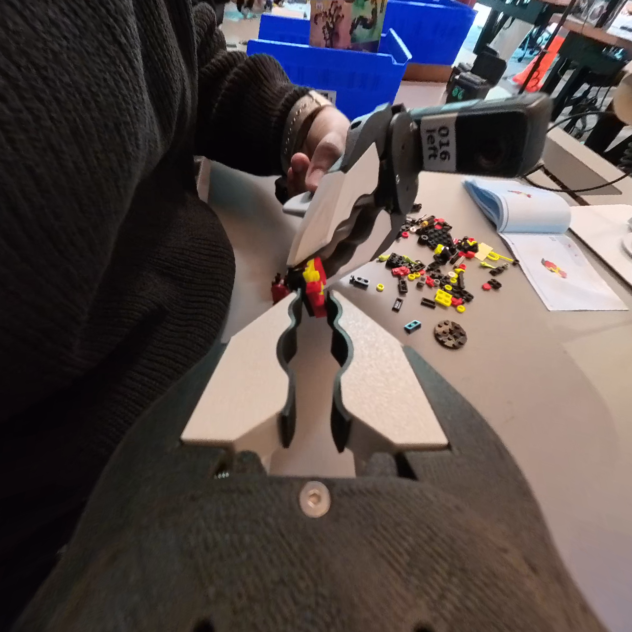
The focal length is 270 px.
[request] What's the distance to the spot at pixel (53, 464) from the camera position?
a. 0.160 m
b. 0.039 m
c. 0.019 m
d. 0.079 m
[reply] a. 0.160 m
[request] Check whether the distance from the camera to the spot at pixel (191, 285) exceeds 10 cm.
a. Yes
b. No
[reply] a. Yes
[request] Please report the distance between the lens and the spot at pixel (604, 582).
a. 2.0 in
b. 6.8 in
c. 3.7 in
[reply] b. 6.8 in
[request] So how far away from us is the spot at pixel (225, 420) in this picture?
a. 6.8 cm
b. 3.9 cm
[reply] a. 6.8 cm
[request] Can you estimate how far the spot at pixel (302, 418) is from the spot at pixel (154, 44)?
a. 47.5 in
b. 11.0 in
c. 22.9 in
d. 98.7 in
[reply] b. 11.0 in
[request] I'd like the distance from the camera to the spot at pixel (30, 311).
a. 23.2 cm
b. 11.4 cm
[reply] b. 11.4 cm
